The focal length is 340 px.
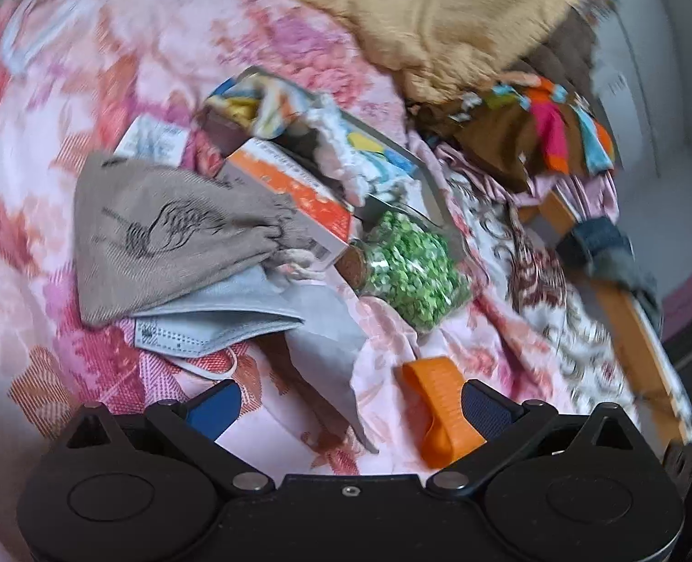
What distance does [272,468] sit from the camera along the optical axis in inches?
5.55

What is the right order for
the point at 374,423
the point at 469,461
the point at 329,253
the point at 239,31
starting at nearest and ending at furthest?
1. the point at 469,461
2. the point at 374,423
3. the point at 329,253
4. the point at 239,31

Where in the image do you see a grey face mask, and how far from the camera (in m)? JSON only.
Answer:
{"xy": [220, 324], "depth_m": 0.153}

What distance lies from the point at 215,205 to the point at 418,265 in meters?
0.222

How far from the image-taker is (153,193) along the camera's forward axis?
0.447ft

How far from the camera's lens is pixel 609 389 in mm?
387

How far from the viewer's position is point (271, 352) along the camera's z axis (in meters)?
0.190

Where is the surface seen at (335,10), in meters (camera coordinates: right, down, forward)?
(-0.025, -0.577, 0.559)

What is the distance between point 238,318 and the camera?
0.514ft

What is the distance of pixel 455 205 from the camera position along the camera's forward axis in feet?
1.867

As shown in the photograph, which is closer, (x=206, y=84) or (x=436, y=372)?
(x=436, y=372)

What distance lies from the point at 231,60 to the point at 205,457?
1.830ft

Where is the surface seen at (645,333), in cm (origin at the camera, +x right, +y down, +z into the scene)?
(53.9, 8.4, 43.4)

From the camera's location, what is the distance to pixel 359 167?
1.018ft

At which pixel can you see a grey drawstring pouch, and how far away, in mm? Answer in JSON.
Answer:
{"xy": [165, 232], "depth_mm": 142}

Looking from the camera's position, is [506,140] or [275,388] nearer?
[275,388]

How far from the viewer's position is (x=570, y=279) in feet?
1.795

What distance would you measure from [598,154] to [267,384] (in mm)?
805

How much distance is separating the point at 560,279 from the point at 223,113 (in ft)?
1.763
